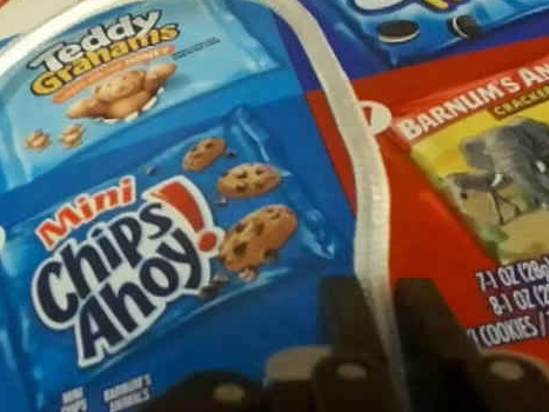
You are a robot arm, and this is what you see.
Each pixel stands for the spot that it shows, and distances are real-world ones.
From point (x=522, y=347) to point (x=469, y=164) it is 5.7 cm.
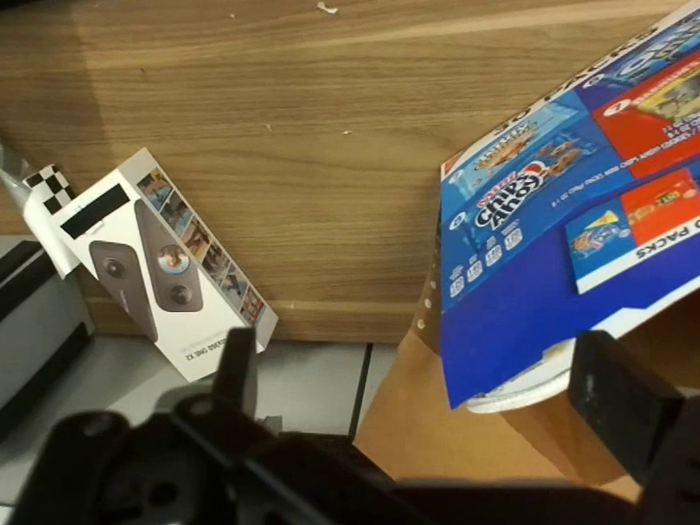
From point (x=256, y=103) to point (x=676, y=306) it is 38.2 cm.
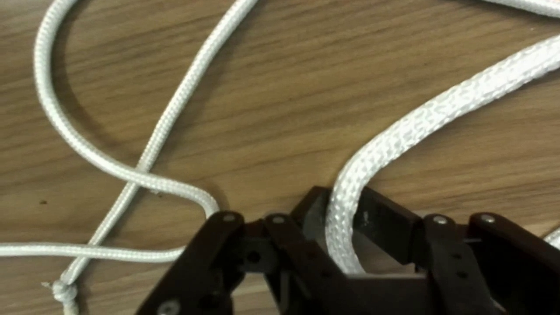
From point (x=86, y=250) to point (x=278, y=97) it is 12.7 cm.
